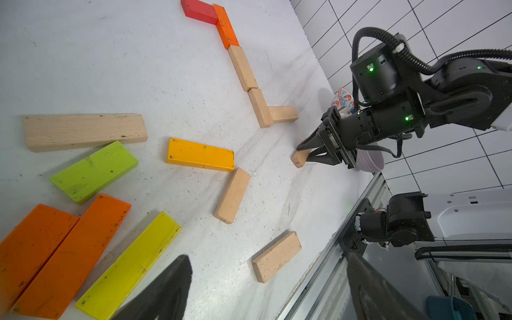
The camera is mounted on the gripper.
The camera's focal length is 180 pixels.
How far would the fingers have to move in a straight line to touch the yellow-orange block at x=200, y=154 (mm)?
183 mm
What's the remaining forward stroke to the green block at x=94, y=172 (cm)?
8.8 cm
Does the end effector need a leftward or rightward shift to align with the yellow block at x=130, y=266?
Left
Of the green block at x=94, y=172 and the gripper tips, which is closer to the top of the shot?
The green block at x=94, y=172
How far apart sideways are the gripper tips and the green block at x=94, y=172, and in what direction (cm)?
Left: 16.5 cm
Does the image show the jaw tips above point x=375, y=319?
Yes
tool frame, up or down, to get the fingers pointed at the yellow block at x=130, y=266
Down
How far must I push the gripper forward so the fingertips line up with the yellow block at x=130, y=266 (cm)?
4.7 cm
